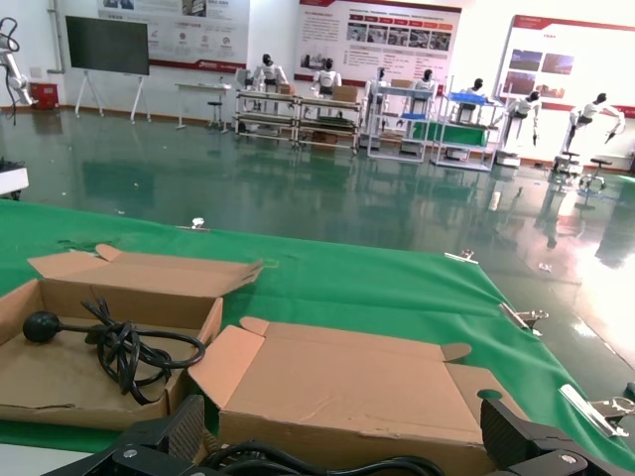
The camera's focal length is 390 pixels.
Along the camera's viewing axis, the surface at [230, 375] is 0.39 metres out.
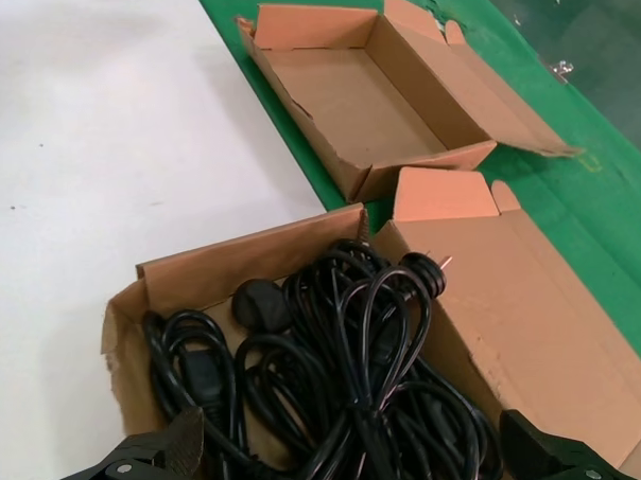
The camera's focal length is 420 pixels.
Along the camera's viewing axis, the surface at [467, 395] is 0.29 metres out.
